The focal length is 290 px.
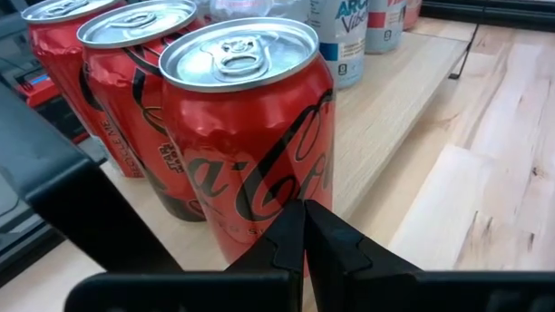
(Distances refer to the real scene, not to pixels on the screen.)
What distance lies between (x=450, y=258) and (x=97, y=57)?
250 millimetres

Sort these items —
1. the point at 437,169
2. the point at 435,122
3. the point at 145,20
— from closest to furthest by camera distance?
1. the point at 145,20
2. the point at 437,169
3. the point at 435,122

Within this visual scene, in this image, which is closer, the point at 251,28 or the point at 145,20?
the point at 251,28

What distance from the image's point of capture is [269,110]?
3.68 inches

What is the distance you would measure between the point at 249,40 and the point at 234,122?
0.115 ft

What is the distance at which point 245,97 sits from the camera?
0.09 m

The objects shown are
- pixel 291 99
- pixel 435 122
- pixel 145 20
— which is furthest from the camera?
pixel 435 122

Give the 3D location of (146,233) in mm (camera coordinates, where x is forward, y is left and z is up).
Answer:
(62, 28, -17)

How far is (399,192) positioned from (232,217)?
0.19 m

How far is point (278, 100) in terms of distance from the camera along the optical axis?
93mm

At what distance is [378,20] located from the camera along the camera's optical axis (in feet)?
1.07

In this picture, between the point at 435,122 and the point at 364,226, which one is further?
the point at 435,122

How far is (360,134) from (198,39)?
0.580 feet

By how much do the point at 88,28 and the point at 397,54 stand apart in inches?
12.85

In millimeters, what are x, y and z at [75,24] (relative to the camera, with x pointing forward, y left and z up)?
(157, 109, 71)

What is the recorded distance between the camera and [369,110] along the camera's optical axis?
28.1 cm

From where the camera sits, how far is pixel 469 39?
0.46 meters

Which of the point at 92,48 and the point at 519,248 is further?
the point at 519,248

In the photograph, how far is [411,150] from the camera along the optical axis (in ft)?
0.97

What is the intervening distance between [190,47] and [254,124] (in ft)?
0.14

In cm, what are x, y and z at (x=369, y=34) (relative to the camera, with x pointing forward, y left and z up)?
(34.2, -10.7, 14.0)

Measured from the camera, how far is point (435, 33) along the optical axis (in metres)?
0.48

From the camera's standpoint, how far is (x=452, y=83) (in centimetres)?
37.5
